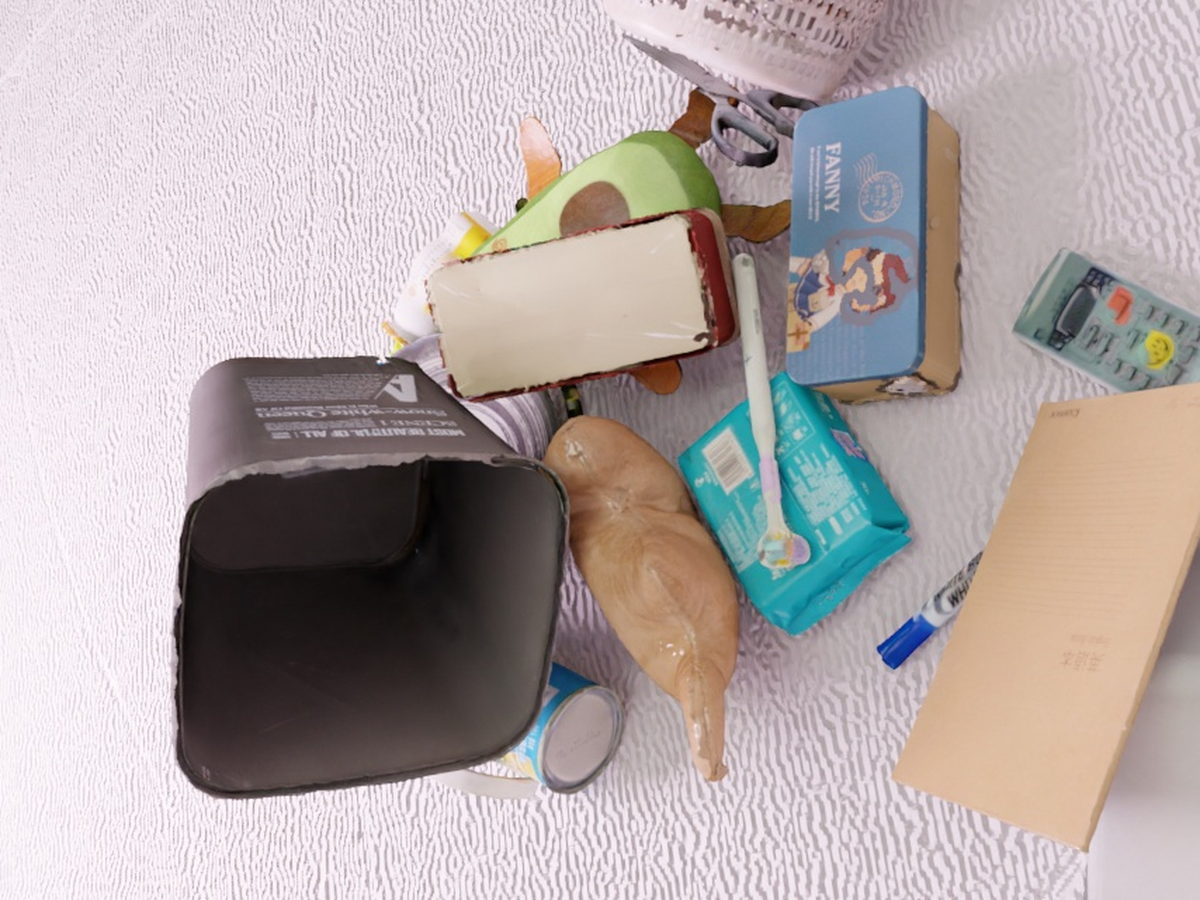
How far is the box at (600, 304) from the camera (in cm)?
74.9
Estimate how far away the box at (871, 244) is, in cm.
73.8
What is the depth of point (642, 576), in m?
0.686
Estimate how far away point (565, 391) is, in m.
0.904
